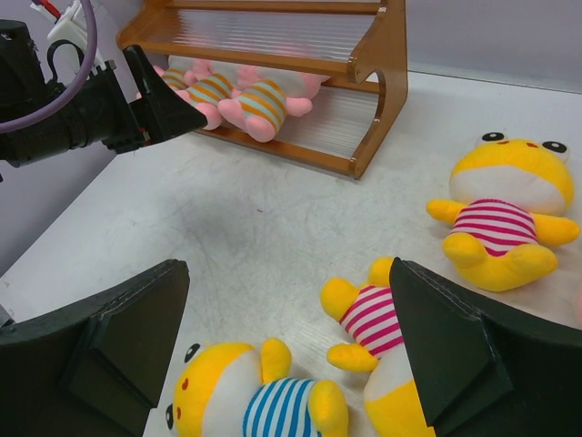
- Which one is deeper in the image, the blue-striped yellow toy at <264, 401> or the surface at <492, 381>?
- The blue-striped yellow toy at <264, 401> is further away.
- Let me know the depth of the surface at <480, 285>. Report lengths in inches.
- I'd estimate 14.5 inches.
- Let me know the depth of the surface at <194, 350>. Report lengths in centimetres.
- 40.4 centimetres.
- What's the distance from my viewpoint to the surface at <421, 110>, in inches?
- It's 22.3 inches away.
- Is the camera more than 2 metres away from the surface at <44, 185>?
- No
